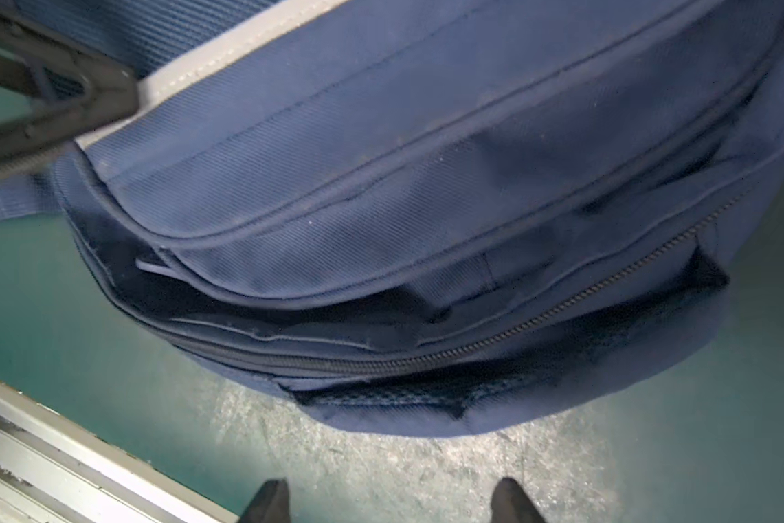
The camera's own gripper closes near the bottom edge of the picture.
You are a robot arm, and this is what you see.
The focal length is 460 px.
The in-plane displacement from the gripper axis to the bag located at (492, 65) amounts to 1.3 inches to the right and 2.8 inches up.
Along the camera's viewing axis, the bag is 5.2 inches out.
